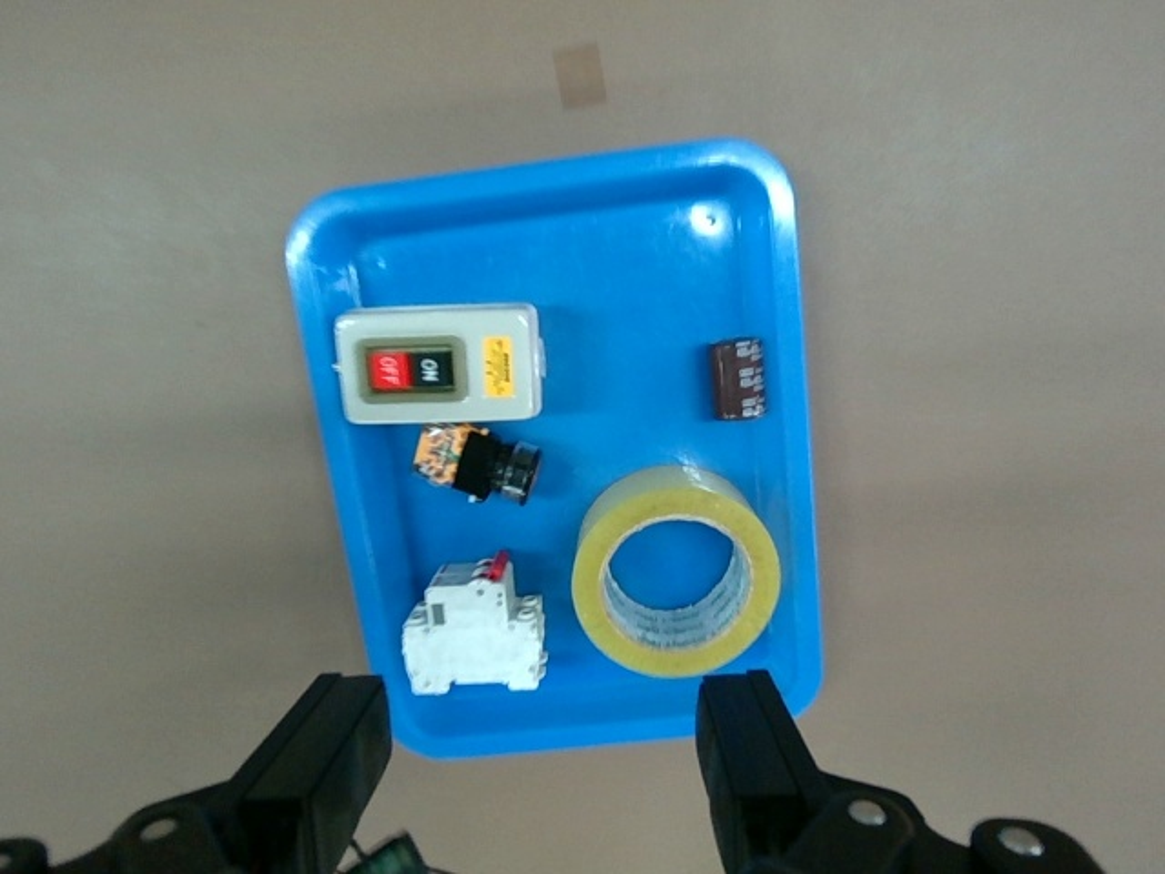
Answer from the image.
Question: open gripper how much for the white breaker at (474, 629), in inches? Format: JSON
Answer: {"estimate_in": 3.2}

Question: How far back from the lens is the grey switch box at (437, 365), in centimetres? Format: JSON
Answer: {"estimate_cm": 35.2}

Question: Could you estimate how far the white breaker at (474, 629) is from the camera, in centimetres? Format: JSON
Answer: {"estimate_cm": 40.3}

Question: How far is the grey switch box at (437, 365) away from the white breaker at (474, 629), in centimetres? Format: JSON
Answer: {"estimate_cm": 15.4}

